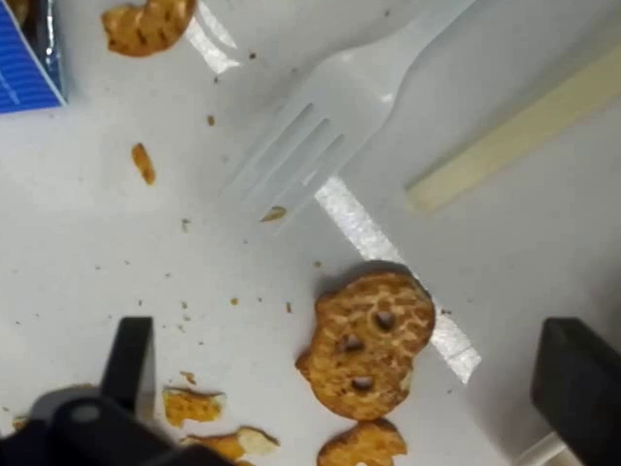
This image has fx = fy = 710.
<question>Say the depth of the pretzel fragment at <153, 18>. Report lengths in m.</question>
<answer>0.210 metres.</answer>
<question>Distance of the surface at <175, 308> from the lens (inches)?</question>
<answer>That's 9.8 inches.</answer>
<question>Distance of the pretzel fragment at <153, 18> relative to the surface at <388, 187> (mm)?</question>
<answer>About 89 millimetres apart.</answer>
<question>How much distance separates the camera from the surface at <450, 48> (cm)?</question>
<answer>Somewhere near 21.8 centimetres.</answer>
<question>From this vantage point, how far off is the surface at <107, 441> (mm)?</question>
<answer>Looks like 102 millimetres.</answer>
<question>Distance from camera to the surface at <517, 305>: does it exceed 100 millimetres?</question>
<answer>Yes.</answer>
